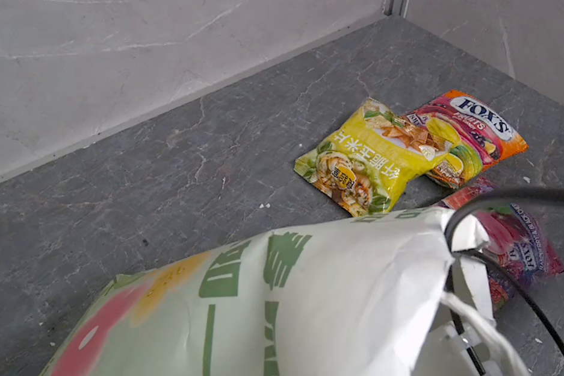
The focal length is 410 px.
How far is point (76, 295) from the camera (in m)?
0.382
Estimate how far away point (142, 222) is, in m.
0.436
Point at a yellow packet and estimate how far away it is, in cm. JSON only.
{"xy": [377, 153], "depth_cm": 45.5}
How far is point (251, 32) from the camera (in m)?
0.610
